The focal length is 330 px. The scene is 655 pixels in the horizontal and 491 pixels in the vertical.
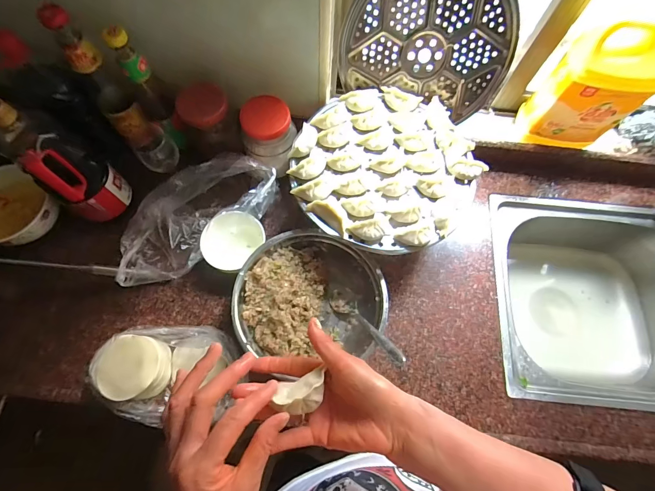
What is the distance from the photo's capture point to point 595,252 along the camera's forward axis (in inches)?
33.05

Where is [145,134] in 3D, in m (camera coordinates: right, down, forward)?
(-0.344, -0.210, 0.622)

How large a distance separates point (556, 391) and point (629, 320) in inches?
14.39

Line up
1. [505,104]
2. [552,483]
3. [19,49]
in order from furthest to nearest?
[505,104] > [19,49] > [552,483]

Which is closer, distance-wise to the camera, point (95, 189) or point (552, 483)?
point (552, 483)

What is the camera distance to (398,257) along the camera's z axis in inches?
24.65

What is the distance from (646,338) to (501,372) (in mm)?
442

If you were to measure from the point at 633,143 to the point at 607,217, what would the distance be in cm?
15.5

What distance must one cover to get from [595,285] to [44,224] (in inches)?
47.93

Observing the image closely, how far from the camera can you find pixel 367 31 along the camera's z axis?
1.856ft

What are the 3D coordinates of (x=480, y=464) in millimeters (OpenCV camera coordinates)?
(130, 187, 281)

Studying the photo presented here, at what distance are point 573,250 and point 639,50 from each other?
1.771 feet

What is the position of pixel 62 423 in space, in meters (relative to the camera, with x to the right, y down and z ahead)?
(-0.557, 0.375, 0.692)

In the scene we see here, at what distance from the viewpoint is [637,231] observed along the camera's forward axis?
733 millimetres

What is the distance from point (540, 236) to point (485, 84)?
56.1 cm

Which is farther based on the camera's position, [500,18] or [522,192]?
[522,192]

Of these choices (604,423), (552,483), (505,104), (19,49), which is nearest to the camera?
(552,483)

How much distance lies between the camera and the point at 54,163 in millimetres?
482

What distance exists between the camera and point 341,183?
0.527 metres

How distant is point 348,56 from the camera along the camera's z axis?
0.594 m

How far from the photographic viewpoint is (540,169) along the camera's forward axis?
0.687 m

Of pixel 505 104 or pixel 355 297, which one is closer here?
pixel 355 297

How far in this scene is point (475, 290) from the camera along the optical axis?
0.610 m
